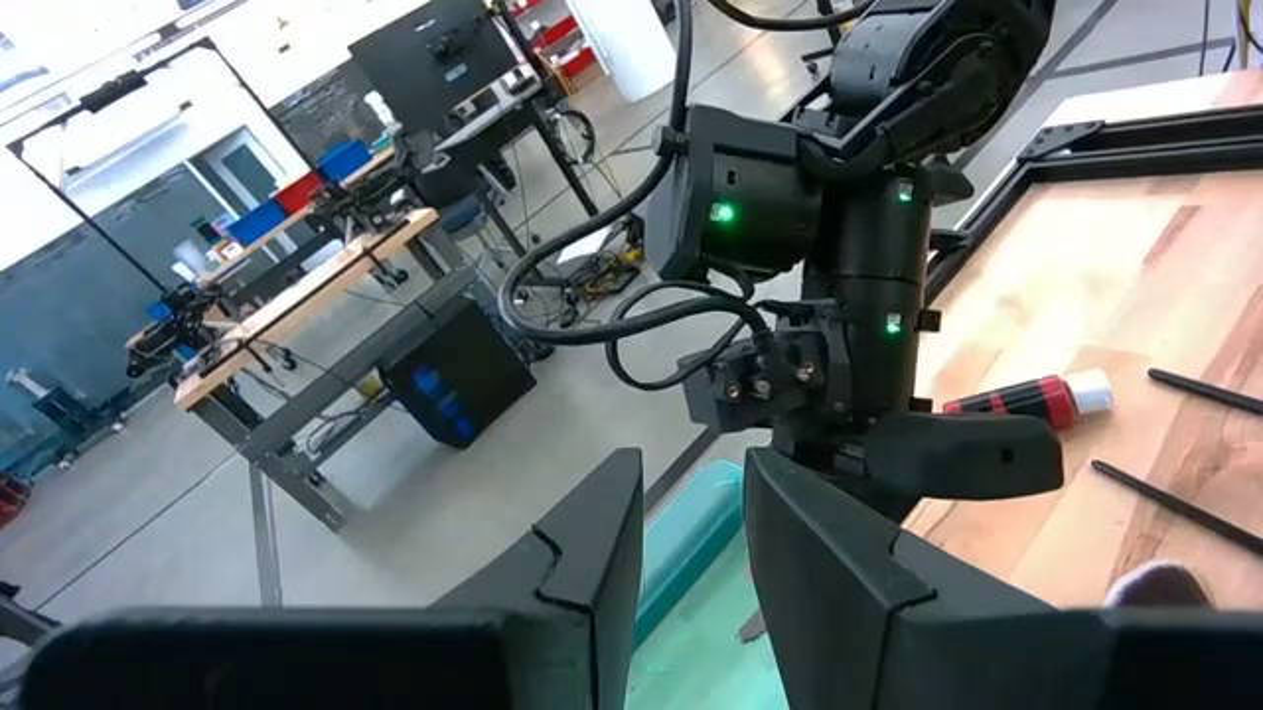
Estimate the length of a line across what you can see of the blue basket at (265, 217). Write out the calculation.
Physical size ≈ 37.0 cm
Edges: (236, 237), (280, 207)
Size in the image = √((280 - 236)² + (237 - 207)²) = 53 px
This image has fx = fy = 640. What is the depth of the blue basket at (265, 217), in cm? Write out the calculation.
Depth = focal length · physical size / size in the image = 640 · 37.0 / 53 = 446.8 cm
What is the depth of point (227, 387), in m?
2.72
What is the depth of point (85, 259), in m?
4.58
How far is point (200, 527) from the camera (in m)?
3.58
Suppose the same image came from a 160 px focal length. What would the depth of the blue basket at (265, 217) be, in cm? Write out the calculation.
Depth = focal length · physical size / size in the image = 160 · 37.0 / 53 = 111.7 cm
